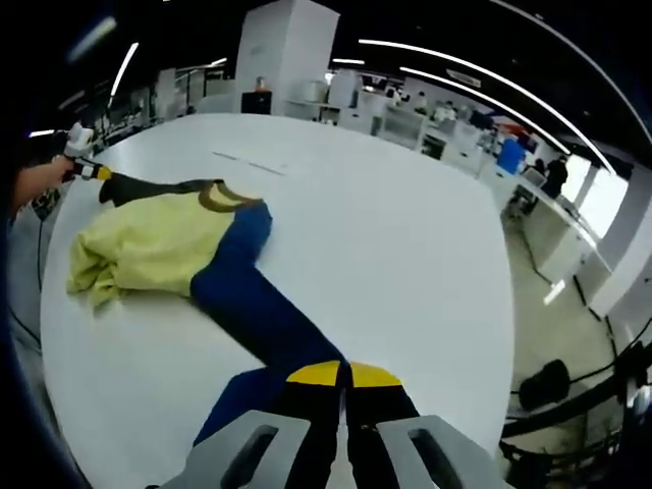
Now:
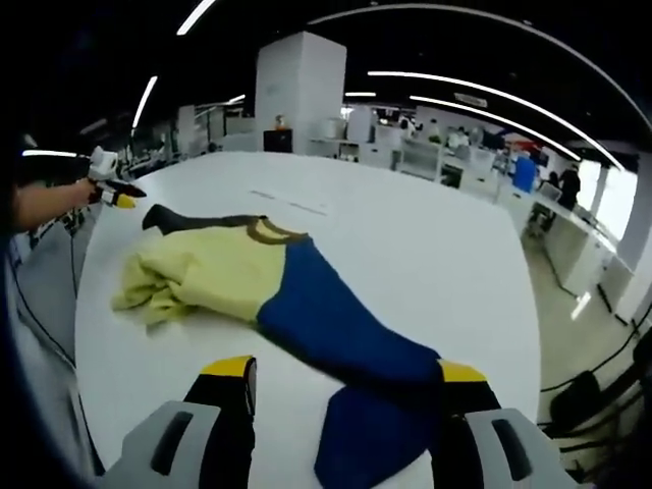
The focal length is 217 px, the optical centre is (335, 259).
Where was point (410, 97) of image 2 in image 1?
[400, 68]
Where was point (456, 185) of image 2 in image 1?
[438, 157]
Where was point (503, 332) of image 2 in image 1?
[476, 326]
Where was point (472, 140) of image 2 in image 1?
[459, 116]
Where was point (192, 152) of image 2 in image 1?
[169, 116]
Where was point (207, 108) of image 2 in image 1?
[188, 71]
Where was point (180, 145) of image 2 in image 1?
[158, 109]
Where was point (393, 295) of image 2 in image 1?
[347, 273]
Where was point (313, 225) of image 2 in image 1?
[272, 189]
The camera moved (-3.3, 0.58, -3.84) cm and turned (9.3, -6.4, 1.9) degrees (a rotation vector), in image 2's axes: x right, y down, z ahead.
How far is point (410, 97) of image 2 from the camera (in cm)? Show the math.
Same point in image 1: (400, 68)
Lens distortion: too large to triangulate
Depth by eye ~ 430.4 cm
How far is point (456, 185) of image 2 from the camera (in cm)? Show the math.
Same point in image 1: (438, 157)
Lens distortion: too large to triangulate
Depth by eye ~ 189.4 cm
